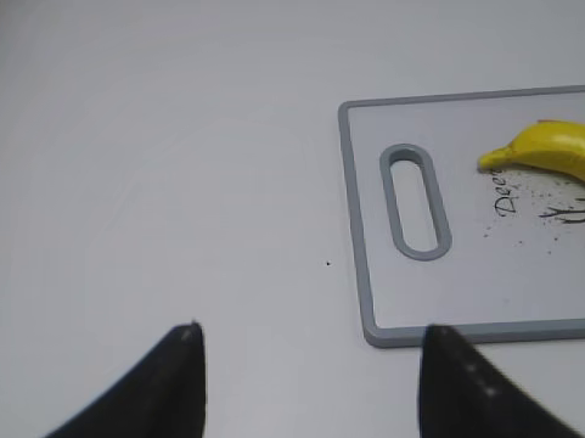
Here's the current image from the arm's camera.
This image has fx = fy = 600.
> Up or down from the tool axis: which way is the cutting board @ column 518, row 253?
down
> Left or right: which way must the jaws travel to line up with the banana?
right
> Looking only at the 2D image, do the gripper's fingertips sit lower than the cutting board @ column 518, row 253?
yes
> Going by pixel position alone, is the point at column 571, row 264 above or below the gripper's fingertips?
above
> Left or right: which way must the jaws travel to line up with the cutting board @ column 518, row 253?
right
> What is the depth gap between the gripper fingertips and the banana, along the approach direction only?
~309 mm
